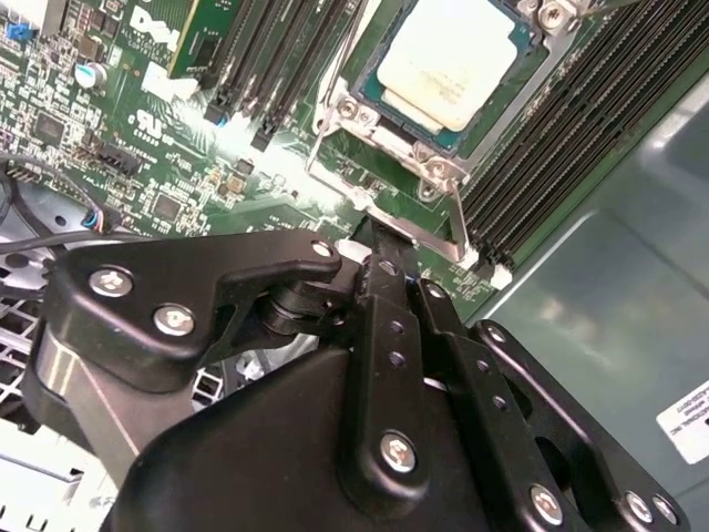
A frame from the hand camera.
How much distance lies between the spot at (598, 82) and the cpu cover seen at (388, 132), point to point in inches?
3.4
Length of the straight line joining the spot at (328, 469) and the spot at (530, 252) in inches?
7.1
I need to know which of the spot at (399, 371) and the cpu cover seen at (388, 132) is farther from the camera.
cpu cover seen at (388, 132)
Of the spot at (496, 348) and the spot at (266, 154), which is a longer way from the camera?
spot at (266, 154)
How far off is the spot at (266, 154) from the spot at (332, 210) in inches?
1.5
